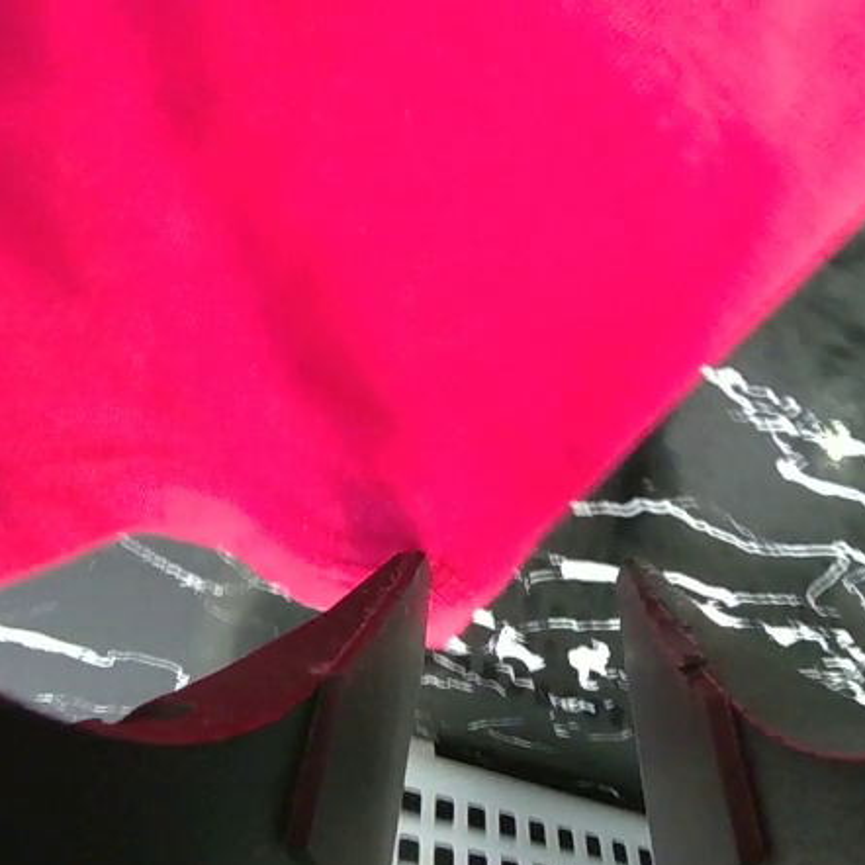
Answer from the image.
is it lined up with the cloth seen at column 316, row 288 within 2.9 centimeters or not
Options: Yes | No
No
